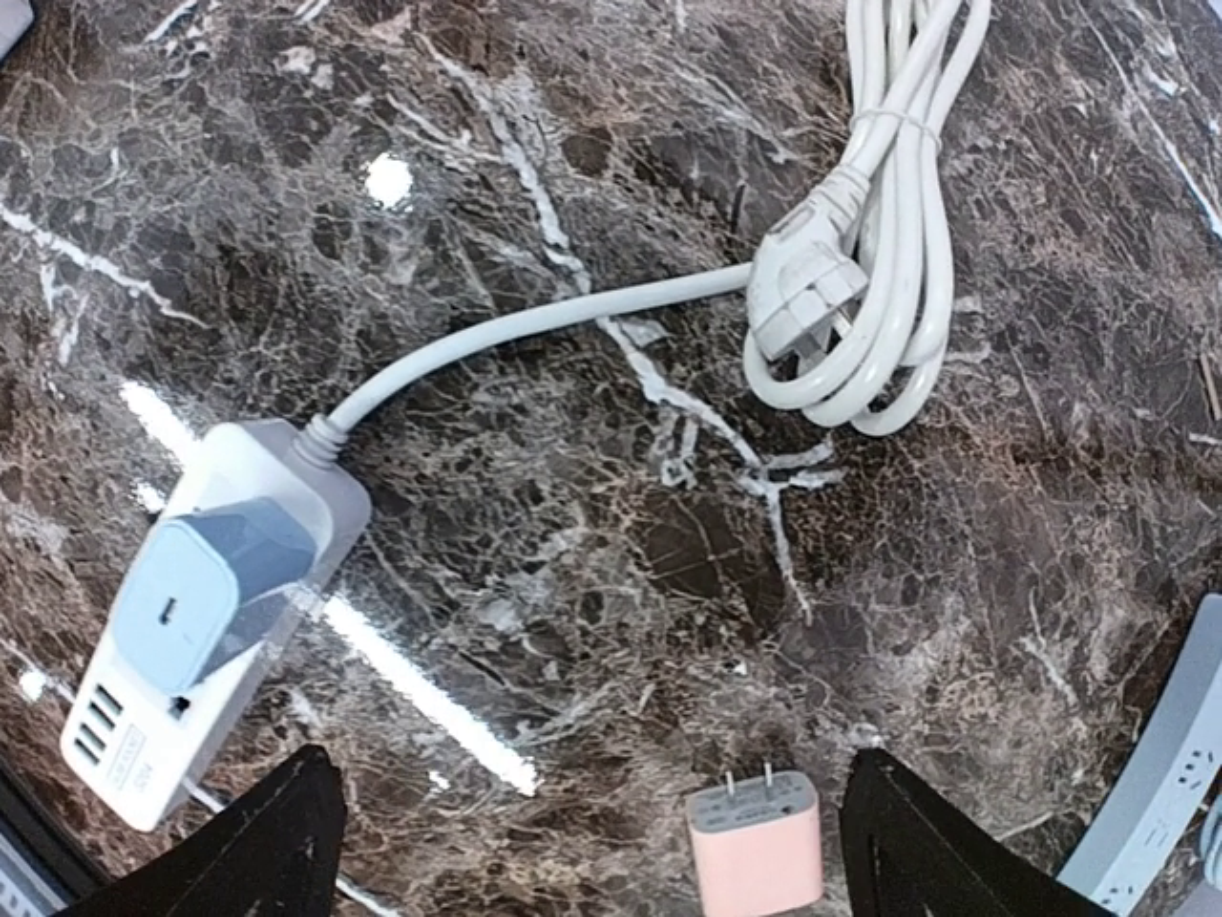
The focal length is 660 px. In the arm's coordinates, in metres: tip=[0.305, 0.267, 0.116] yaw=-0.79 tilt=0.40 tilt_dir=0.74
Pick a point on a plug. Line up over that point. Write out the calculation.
Plug: pixel (757, 845)
Going straight down, the gripper lands at: (590, 613)
Error right in the picture: about 0.051 m
Error up in the picture: about -0.072 m
Picture right, in the arm's axes = (cos(yaw), sin(yaw)) = (cos(-0.79), sin(-0.79)) = (0.704, -0.710)
Picture up, in the arm's axes = (-sin(yaw), cos(yaw)) = (0.710, 0.704)
Move = error right * picture right + error up * picture up = 0.051 * (0.704, -0.710) + (-0.072) * (0.710, 0.704) = (-0.015, -0.087) m
New position = tip + move = (0.305, 0.267) + (-0.015, -0.087) = (0.290, 0.180) m
Distance to move = sqrt((-0.015)^2 + (-0.087)^2) = 0.088 m
Lined up before moving (within 0.02 m)? 0.088 >= 0.02, so no
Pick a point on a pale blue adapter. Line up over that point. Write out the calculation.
Pale blue adapter: pixel (201, 593)
Going straight down, the gripper lands at: (590, 613)
Error right in the picture: about -0.085 m
Error up in the picture: about 0.022 m
Picture right, in the arm's axes = (cos(yaw), sin(yaw)) = (cos(-0.79), sin(-0.79)) = (0.704, -0.710)
Picture up, in the arm's axes = (-sin(yaw), cos(yaw)) = (0.710, 0.704)
Move = error right * picture right + error up * picture up = -0.085 * (0.704, -0.710) + 0.022 * (0.710, 0.704) = (-0.044, 0.076) m
New position = tip + move = (0.305, 0.267) + (-0.044, 0.076) = (0.261, 0.343) m
Distance to move = sqrt((-0.044)^2 + 0.076^2) = 0.088 m
Lined up before moving (within 0.02 m)? 0.088 >= 0.02, so no
